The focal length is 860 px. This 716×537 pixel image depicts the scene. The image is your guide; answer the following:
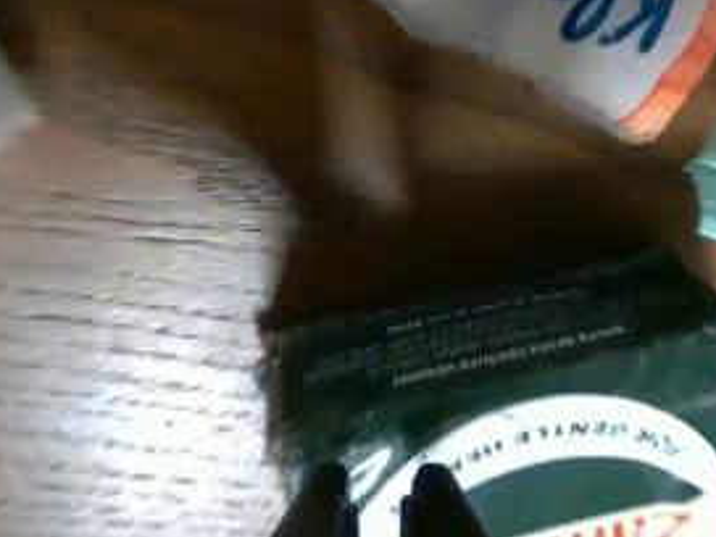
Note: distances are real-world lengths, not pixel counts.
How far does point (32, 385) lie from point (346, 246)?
4.8cm

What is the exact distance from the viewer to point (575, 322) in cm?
10.9

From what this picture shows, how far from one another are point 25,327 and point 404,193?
0.178 feet

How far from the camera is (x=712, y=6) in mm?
77

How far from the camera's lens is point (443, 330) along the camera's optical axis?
0.112 metres

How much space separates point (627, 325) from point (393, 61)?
44 mm

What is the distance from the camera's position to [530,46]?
0.259 feet

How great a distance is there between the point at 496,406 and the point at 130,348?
0.170 feet

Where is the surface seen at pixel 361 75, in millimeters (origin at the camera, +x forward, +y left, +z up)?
(107, 0, 25)

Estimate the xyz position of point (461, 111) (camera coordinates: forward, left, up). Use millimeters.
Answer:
(112, -14, 21)

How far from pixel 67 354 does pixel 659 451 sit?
0.080m

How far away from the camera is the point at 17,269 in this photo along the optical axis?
113 mm

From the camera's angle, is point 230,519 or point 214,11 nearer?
point 214,11

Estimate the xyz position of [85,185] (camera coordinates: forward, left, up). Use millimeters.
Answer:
(109, 35, 11)

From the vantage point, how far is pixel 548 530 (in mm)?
114

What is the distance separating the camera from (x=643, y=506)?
11.4cm

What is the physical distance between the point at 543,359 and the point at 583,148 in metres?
0.031

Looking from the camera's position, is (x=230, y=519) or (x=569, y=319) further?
(x=230, y=519)

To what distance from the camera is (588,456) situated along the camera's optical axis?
0.354ft

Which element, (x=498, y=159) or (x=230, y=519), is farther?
(x=230, y=519)

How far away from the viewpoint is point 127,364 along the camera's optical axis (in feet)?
0.400
